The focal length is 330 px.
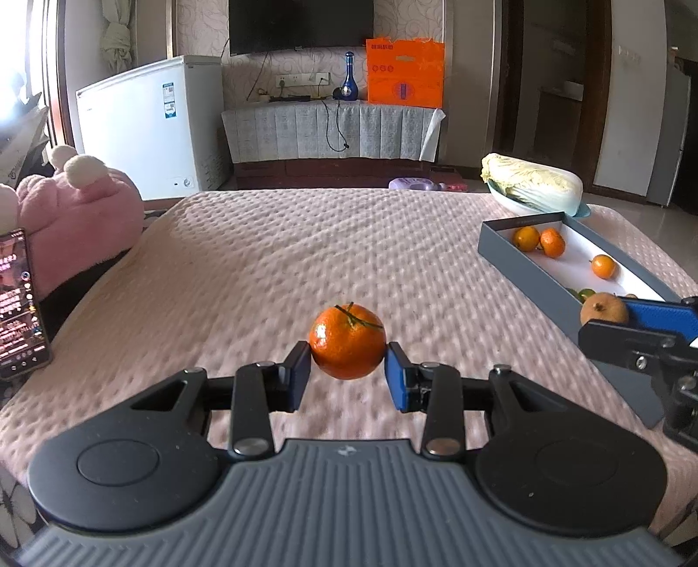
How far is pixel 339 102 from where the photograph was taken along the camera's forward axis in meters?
1.620

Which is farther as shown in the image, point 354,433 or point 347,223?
point 347,223

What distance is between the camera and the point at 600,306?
115mm

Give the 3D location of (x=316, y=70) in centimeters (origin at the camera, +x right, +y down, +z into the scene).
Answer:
(-20.4, -130.8, 179.9)

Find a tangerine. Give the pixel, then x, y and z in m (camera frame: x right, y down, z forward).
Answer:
[347,341], at (-0.001, 0.030, 0.145)

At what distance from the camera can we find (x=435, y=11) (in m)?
1.528

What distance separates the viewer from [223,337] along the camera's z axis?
0.879 feet

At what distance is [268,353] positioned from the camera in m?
0.255

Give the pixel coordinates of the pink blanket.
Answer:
(306, 244)

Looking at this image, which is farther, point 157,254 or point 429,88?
point 429,88

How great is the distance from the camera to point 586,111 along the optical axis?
1.904 metres

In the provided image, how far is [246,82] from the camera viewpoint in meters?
1.827

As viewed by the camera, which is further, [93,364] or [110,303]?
[110,303]

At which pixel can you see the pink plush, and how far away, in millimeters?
(83, 209), 293 millimeters

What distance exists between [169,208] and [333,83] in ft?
5.673

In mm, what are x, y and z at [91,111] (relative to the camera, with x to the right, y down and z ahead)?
(-1493, -943, 1263)

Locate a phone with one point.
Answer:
(19, 305)

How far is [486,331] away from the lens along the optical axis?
10.88 inches

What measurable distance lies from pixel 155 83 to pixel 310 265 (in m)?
1.629

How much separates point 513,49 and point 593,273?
3.405 metres

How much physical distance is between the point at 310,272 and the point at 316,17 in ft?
6.439
